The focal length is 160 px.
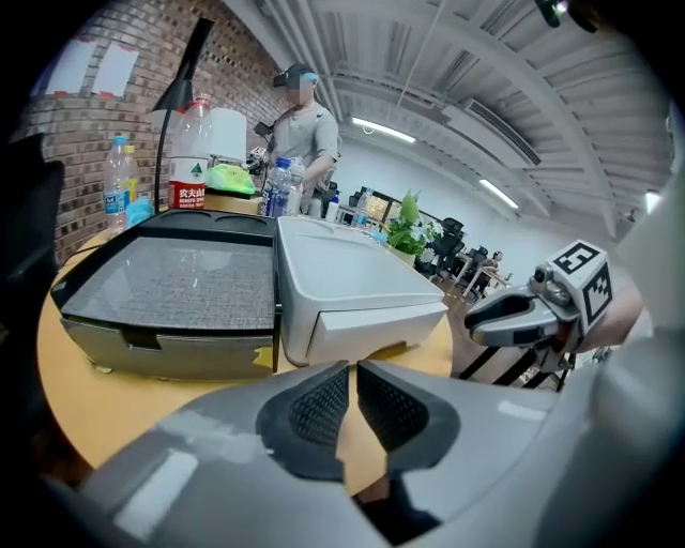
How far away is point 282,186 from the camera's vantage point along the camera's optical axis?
1.250 feet

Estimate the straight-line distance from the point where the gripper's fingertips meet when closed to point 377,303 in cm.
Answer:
4.5

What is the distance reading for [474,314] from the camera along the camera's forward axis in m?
0.179

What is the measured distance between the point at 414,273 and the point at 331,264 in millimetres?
142

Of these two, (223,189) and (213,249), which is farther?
(223,189)

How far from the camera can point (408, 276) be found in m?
0.218

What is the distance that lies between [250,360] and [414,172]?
4.562 meters

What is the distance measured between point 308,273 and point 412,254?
31.2cm

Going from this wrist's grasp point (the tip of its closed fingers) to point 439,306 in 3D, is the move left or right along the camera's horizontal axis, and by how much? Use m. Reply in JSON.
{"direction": "right", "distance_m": 0.110}

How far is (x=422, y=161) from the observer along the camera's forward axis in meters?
3.158

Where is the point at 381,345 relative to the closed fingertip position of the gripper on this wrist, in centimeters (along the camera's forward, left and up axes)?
(4.4, -2.8, -1.5)

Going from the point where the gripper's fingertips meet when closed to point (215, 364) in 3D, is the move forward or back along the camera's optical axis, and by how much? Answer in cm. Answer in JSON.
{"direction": "back", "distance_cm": 1.9}

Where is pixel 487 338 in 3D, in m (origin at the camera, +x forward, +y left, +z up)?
(0.140, -0.158, -0.069)

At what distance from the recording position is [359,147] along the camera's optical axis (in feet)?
11.143

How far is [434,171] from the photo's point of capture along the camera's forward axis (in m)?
3.260

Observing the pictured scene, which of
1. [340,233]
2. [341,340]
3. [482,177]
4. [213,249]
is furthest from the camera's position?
[482,177]

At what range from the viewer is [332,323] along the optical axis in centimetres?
11.0

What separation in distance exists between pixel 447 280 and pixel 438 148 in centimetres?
319.8

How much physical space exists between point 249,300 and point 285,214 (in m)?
0.394

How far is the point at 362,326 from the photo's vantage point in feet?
0.393

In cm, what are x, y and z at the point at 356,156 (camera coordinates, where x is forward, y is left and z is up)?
(350.8, -27.5, 305.3)

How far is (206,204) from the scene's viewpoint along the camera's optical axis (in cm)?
32.2

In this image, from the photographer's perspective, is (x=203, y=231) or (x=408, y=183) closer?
(x=203, y=231)

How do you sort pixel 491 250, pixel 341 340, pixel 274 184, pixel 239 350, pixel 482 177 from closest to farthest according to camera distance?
pixel 239 350
pixel 341 340
pixel 274 184
pixel 482 177
pixel 491 250

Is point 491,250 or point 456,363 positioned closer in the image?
point 456,363

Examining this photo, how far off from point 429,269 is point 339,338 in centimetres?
243.0

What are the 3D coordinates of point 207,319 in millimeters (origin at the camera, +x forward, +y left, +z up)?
(86, 92, -28)
